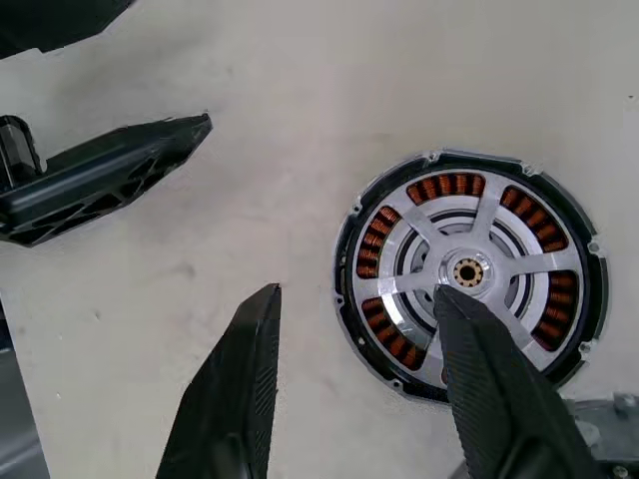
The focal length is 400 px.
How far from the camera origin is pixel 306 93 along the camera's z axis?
7.45 inches

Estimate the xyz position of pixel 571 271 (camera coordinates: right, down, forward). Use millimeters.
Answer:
(92, 13, 137)

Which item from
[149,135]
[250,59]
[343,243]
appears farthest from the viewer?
[250,59]

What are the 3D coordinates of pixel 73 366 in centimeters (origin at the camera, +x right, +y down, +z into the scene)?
(-11.0, 6.1, 17.6)

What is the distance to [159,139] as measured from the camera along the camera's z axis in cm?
12.8

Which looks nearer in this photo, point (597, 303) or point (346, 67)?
point (597, 303)

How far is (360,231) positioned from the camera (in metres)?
0.15

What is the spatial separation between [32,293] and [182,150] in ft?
0.37

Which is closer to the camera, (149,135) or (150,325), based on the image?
(149,135)

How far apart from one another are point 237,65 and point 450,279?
5.86 inches

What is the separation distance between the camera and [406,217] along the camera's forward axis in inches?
5.55

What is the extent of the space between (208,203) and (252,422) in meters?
0.13

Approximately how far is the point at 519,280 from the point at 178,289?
14.0cm

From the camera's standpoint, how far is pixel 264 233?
0.18 meters

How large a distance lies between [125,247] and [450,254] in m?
0.14

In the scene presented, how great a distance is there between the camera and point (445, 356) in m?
0.09

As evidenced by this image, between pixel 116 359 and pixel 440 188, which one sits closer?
pixel 440 188

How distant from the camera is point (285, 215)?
17.8 cm

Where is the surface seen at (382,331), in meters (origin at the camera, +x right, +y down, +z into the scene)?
(0.026, 0.036, 0.146)

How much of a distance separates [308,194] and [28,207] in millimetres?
105

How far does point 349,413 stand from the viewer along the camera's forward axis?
15.7 cm

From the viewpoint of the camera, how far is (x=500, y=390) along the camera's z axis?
6.4 cm

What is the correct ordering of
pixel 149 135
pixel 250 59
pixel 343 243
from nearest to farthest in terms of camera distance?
pixel 149 135 < pixel 343 243 < pixel 250 59
